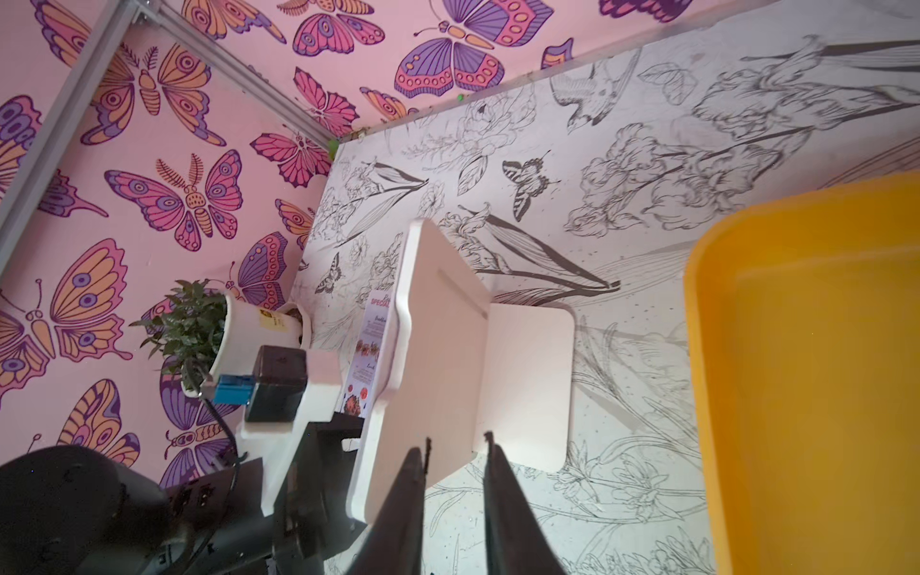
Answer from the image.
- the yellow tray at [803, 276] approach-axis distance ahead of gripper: 0.158 meters
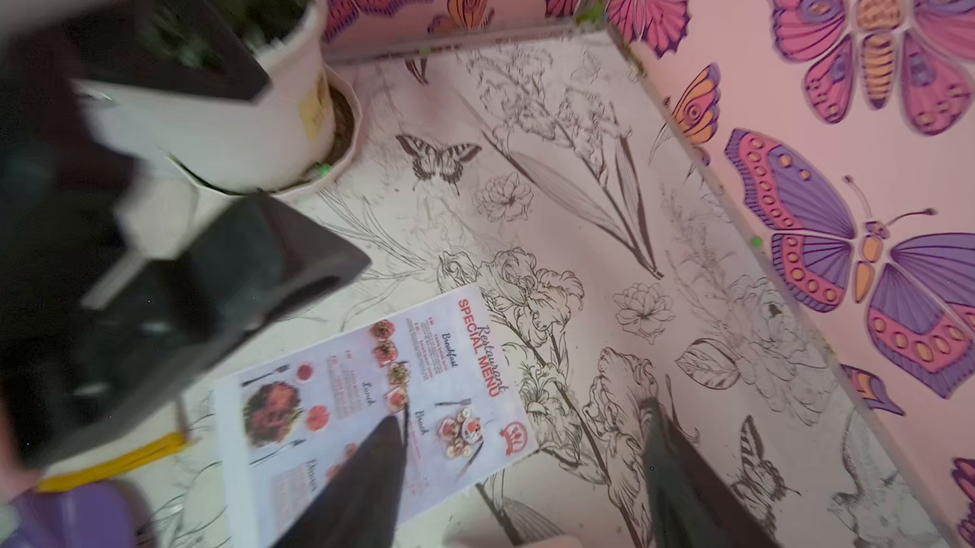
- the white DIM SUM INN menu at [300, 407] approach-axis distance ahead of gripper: 0.133 meters
